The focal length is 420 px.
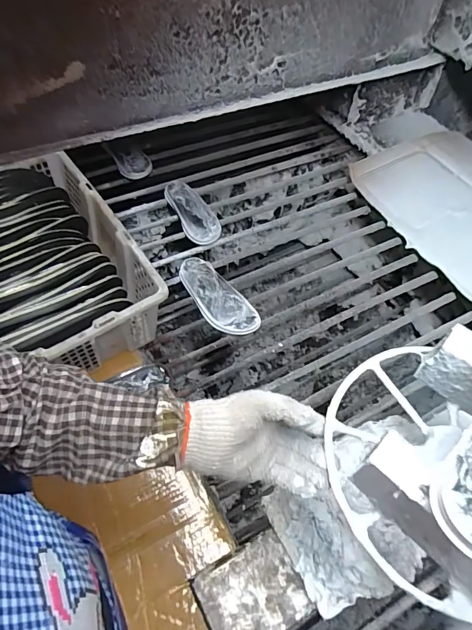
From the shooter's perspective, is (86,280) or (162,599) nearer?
(162,599)

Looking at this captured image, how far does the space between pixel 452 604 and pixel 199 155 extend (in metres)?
1.177

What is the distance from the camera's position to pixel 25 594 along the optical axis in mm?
298

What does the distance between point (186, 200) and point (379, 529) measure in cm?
85.2

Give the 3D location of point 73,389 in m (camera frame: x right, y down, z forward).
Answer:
(-0.175, 0.079, 0.443)

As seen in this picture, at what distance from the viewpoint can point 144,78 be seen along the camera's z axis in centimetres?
87.7

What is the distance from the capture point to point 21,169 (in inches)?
33.41

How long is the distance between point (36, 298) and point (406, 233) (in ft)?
2.873

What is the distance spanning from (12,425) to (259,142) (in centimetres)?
116.9

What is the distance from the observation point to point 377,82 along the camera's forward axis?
49.04 inches

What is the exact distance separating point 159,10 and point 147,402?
30.91 inches

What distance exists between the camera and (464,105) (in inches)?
60.57

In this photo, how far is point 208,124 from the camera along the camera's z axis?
4.240ft

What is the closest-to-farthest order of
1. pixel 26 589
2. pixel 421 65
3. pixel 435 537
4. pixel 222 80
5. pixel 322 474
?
pixel 26 589 < pixel 435 537 < pixel 322 474 < pixel 222 80 < pixel 421 65

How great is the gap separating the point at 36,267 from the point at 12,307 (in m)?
0.088

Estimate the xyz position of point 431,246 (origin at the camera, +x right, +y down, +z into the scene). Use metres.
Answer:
(0.475, -0.168, 1.030)

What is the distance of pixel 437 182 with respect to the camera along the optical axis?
3.681ft

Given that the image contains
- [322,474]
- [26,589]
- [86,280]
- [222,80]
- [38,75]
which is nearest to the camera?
[26,589]

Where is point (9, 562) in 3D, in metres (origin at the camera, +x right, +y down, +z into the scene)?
(-0.160, 0.174, 0.294)

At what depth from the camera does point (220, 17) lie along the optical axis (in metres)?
0.872

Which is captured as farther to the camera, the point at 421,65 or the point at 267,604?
the point at 421,65

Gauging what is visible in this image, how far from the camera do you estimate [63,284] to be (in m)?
0.658

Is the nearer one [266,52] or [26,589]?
[26,589]
